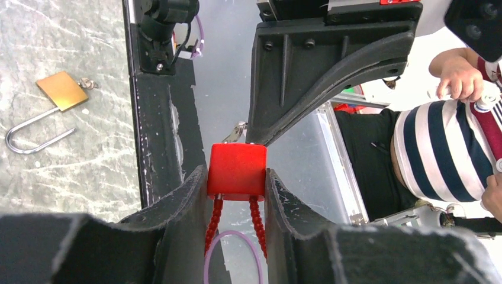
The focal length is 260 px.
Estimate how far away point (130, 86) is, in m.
0.482
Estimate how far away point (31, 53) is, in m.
0.410
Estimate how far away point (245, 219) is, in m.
0.509
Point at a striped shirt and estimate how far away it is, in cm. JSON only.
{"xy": [447, 161], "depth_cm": 76.2}
